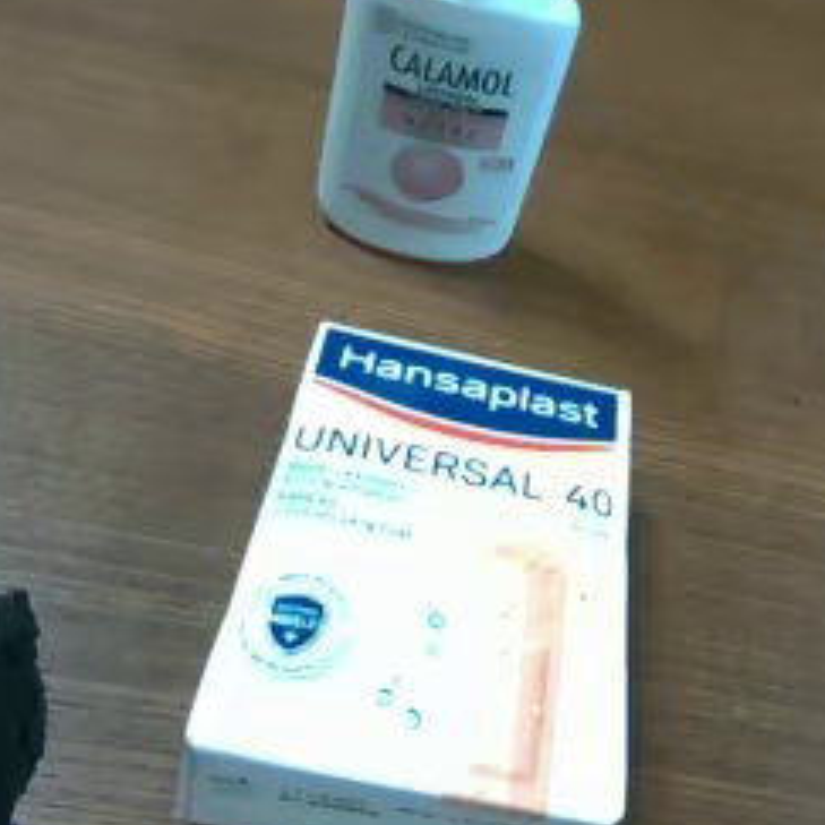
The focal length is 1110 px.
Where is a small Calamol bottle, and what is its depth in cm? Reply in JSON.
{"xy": [460, 18], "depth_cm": 28.7}
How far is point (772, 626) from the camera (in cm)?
28.6
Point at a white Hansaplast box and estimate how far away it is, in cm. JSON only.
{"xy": [409, 731], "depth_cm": 20.3}
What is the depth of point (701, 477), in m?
0.318
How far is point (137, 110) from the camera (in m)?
0.365
